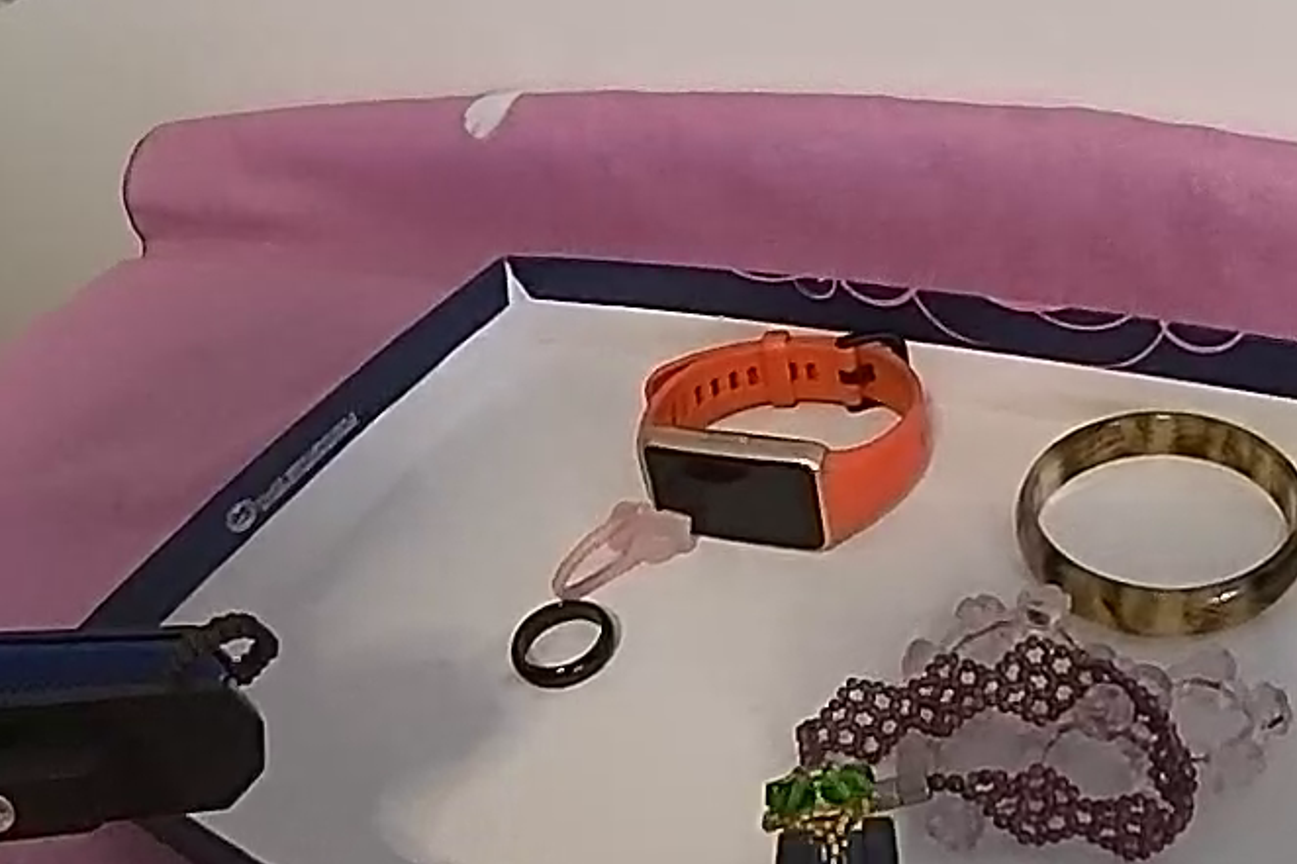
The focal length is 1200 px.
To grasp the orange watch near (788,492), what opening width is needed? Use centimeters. 6.2
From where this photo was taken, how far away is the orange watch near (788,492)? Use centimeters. 24.9
